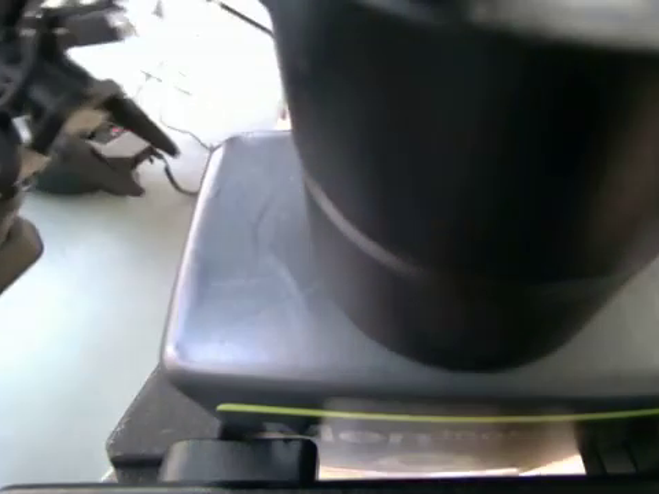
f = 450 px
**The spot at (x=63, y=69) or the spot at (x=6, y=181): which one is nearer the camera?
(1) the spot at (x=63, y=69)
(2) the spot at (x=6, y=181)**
1

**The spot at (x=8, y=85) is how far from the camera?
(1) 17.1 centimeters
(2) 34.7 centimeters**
2

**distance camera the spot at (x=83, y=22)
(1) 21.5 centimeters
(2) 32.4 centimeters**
2

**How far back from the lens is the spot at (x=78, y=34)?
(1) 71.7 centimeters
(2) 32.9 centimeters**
2

